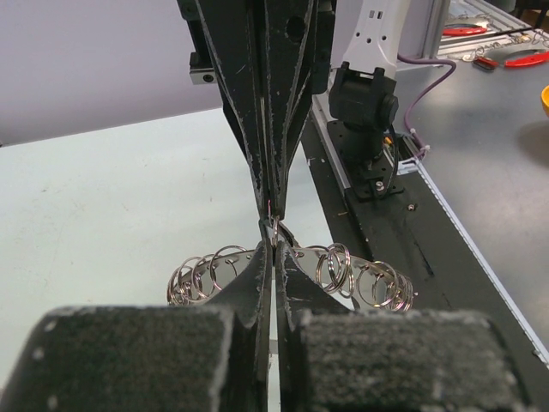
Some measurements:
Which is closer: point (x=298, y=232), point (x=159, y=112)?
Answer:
Point (x=298, y=232).
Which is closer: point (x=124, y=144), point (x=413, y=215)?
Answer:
Point (x=413, y=215).
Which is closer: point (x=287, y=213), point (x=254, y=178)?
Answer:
Point (x=254, y=178).
